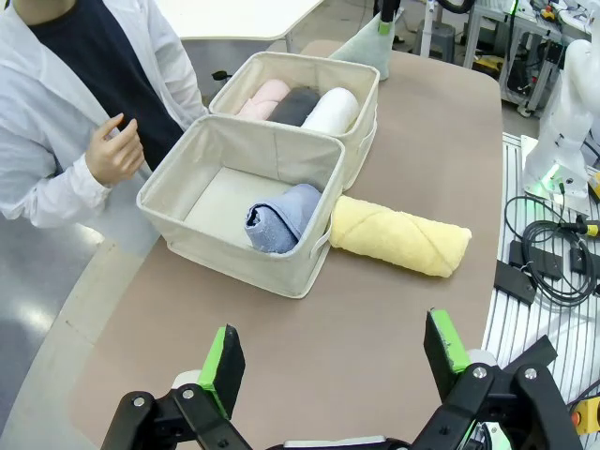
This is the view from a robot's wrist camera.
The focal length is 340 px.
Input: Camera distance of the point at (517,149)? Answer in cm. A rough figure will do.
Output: 84cm
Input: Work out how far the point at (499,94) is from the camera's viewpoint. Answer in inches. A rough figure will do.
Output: 30in
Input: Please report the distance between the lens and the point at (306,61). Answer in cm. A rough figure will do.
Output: 65cm
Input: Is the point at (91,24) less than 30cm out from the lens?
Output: No
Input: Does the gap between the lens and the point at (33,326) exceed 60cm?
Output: Yes
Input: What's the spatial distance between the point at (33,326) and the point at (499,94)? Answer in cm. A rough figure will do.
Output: 233cm
